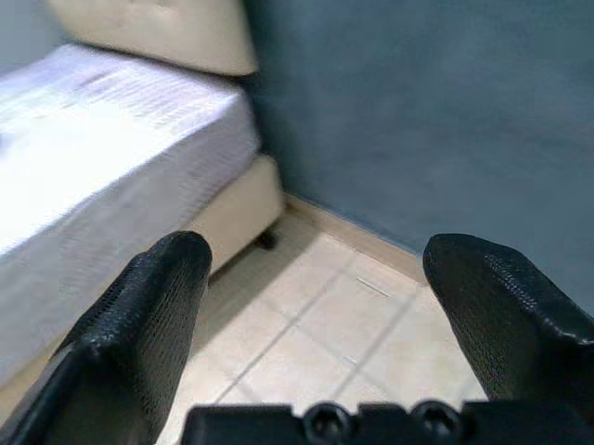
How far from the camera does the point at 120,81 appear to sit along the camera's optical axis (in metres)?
0.995

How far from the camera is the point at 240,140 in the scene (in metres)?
0.843

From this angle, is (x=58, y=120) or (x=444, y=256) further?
(x=58, y=120)

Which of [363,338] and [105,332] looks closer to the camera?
[105,332]

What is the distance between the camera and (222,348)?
890 millimetres

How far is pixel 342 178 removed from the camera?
888 millimetres

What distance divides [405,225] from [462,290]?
78.7 cm

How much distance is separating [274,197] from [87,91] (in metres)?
0.567

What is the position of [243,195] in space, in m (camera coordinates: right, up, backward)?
(-0.129, 0.055, -0.904)

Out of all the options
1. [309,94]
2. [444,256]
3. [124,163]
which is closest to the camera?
[444,256]

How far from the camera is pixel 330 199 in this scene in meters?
0.976

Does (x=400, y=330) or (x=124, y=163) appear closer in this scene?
(x=124, y=163)

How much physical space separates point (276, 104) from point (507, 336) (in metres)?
0.878

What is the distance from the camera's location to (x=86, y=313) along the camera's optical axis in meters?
0.063

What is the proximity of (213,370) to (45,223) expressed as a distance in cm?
47.4

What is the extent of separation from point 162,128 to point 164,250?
74.0cm

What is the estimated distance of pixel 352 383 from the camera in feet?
2.570

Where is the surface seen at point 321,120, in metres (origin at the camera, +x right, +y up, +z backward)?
(0.053, 0.213, -0.824)

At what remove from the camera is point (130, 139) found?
0.749m

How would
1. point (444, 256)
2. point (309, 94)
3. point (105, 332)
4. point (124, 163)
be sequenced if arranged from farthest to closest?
point (309, 94)
point (124, 163)
point (444, 256)
point (105, 332)

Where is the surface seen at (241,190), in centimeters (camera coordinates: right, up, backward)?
(-13.2, 6.5, -89.4)

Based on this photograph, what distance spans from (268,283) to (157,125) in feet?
1.556

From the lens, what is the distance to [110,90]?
3.137 ft
